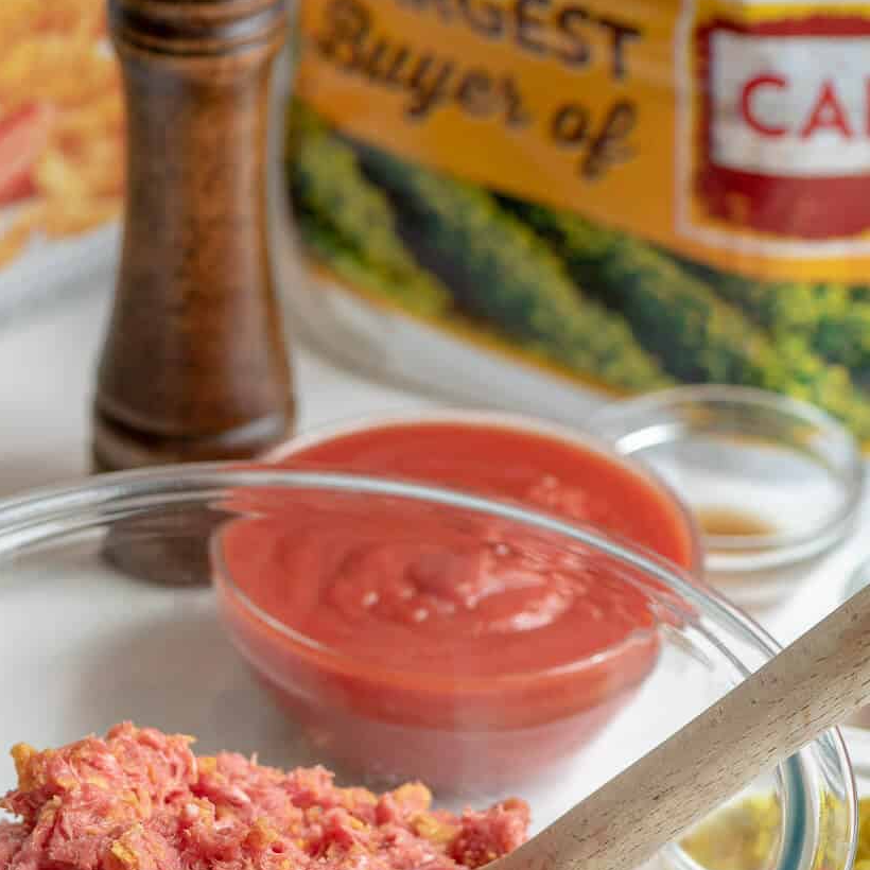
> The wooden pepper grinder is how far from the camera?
Around 85.6 cm.
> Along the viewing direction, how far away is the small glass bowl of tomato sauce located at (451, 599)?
Around 81.4 cm.
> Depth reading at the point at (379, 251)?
Around 97.4 cm.
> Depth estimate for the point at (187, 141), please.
Around 85.9 cm.
